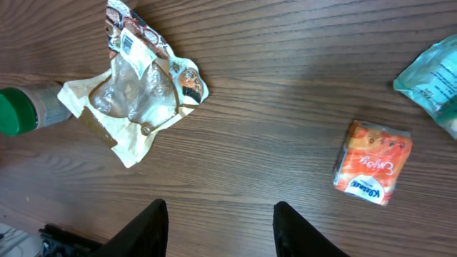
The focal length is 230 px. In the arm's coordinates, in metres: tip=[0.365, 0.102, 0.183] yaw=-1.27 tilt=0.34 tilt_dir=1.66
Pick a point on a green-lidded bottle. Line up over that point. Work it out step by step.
Green-lidded bottle: pixel (21, 111)
Going straight down, the gripper lands at: (282, 102)
Error right in the image ≈ -0.340 m
Error up in the image ≈ -0.025 m
Image right, in the arm's axes = (cos(yaw), sin(yaw)) = (cos(-1.27), sin(-1.27)) = (0.296, -0.955)
Image up, in the arm's axes = (-sin(yaw), cos(yaw)) = (0.955, 0.296)
Move = error right × image right + error up × image up = -0.340 × (0.296, -0.955) + (-0.025) × (0.955, 0.296) = (-0.125, 0.317) m
Target = tip + move = (0.365, 0.102) + (-0.125, 0.317) = (0.240, 0.419) m
Distance to move = √((-0.125)² + 0.317²) = 0.341 m
Already lined up (within 0.02 m)? 0.341 ≥ 0.02, so no
